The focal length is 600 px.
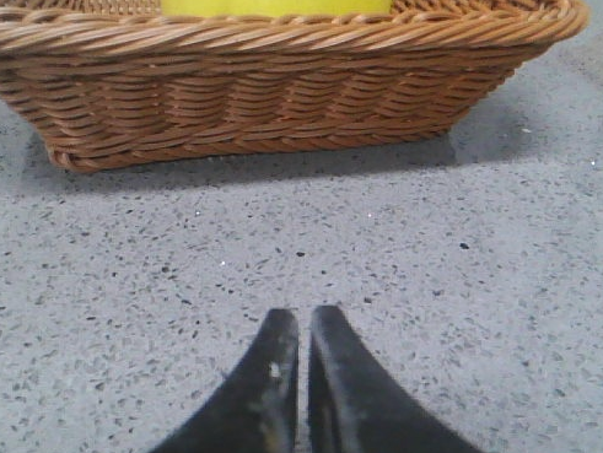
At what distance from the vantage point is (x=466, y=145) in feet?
0.908

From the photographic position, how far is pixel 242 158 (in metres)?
0.255

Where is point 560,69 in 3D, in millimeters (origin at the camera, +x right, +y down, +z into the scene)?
(155, -94, 361)

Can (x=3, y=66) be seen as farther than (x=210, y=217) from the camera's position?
No

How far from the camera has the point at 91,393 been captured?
16.0cm

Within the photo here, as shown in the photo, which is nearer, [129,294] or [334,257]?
[129,294]

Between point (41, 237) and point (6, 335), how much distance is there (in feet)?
0.145

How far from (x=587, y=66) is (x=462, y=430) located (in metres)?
0.289

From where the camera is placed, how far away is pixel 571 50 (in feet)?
1.272

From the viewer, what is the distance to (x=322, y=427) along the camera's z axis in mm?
94

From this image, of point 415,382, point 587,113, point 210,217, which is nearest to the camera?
point 415,382

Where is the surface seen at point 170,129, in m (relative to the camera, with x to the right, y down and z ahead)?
(-0.047, -0.035, 0.215)

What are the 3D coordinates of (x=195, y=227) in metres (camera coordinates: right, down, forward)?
(-0.038, 0.000, 0.217)

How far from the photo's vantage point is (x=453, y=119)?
0.255m

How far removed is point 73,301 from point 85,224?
0.039 metres

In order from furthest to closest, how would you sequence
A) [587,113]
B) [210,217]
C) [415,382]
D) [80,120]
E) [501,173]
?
1. [587,113]
2. [501,173]
3. [210,217]
4. [80,120]
5. [415,382]

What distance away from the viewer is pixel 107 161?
22.5 cm

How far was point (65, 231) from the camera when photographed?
21.1 cm

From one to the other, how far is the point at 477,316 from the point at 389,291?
2.8 cm

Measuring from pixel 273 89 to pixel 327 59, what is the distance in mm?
21

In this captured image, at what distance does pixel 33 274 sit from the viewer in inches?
7.63

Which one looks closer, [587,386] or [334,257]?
[587,386]

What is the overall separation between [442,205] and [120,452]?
14.7cm
